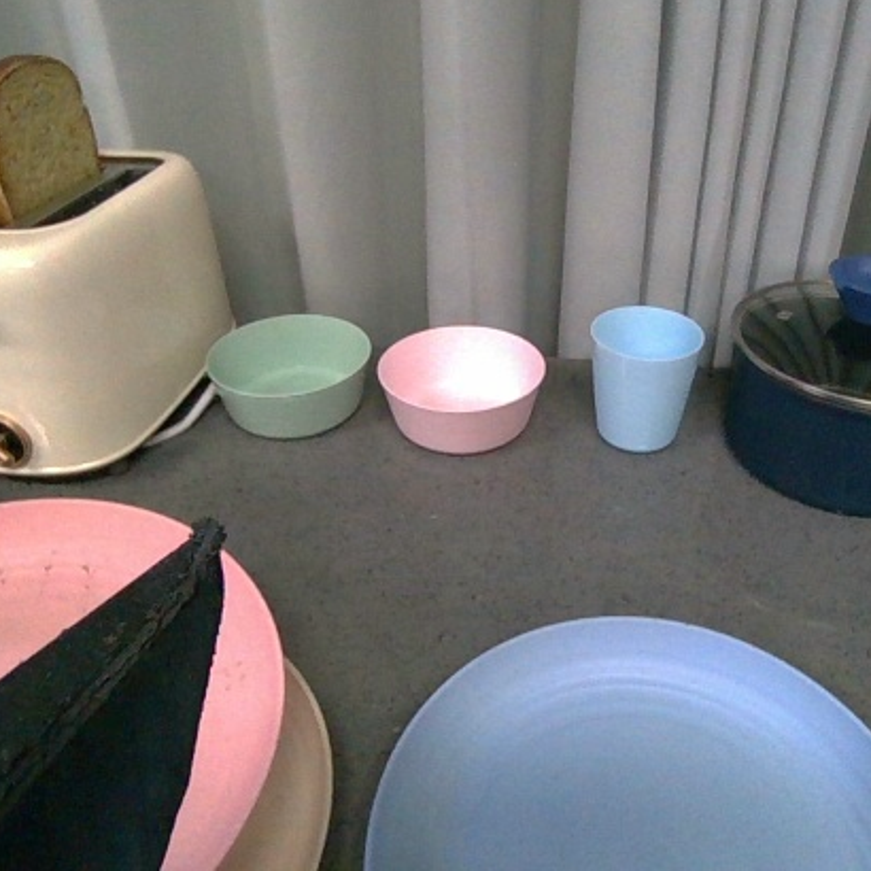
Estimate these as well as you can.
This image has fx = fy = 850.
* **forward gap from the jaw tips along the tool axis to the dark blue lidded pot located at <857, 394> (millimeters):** 346
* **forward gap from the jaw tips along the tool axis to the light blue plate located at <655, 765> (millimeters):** 162
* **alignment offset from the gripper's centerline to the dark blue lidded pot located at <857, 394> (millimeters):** right: 201, down: 189
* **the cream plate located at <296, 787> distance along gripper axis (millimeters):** 140
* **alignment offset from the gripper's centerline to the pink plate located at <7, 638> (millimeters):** left: 244, down: 243
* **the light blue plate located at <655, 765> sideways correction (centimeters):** right: 6.2
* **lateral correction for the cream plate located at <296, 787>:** left
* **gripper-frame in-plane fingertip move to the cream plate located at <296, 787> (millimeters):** left: 92, down: 254
